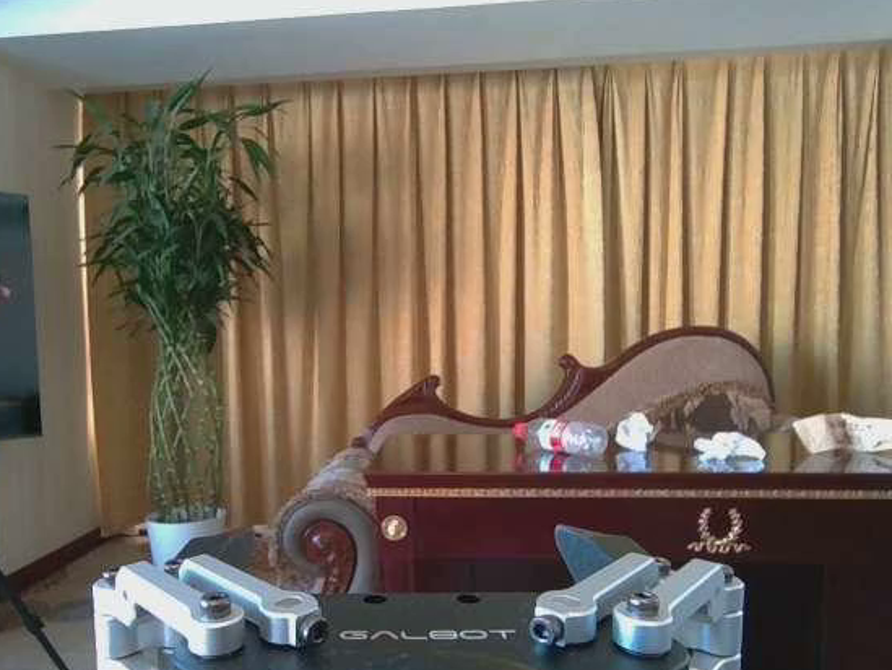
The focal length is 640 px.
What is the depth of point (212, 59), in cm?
277.6
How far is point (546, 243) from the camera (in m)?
3.116
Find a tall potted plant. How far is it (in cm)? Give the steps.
Pixel: (179, 301)
Edge pixels: (149, 446), (180, 87)
Size in pixels = √((180 − 149)² + (446 − 87)²) = 360 px
True size ≈ 140.8 cm
Depth = focal length × true size ÷ size in pixels = 640 × 140.8 ÷ 360 = 250.3 cm
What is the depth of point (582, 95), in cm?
306.9
